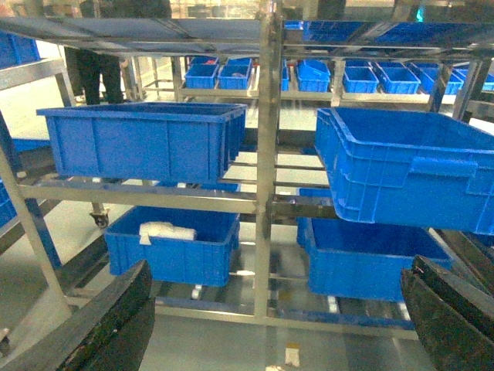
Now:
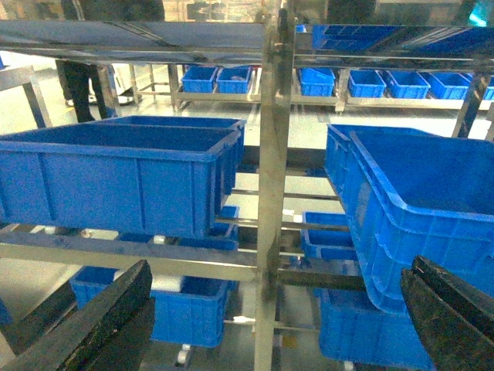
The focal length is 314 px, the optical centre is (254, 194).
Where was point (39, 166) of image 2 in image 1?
[92, 129]
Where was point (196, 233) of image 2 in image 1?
[210, 180]
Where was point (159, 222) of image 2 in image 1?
[182, 169]
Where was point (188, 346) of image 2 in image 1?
[200, 286]
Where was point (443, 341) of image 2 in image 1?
on the gripper
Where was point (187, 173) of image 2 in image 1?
[204, 131]
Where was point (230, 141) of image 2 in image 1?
[235, 113]
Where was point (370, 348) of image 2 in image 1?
[348, 284]
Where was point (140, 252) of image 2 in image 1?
[169, 192]
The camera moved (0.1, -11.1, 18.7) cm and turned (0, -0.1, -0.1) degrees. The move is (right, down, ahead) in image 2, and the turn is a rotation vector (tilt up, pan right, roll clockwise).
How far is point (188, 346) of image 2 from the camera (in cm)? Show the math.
Match in image 1: (200, 286)
Lens distortion: small
Corrected for the turn = (200, 286) rotated by (0, 0.1, 0.1) degrees = (200, 286)
Shift in y = 286 - 346 = -60 px
Pixels from centre = 286 - 194 = 92 px
Depth = (focal length * move down - pixels from centre * move ahead) / shift = (314 * (-11.1) - 92 * 18.7) / (-60) = (-3485.4 - 1720.4) / (-60) = -5205.8 / (-60) = 86.8 cm
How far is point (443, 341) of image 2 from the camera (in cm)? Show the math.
Match in image 1: it moves with the camera, so can't triangulate
Estimated depth ~ 8.5 cm
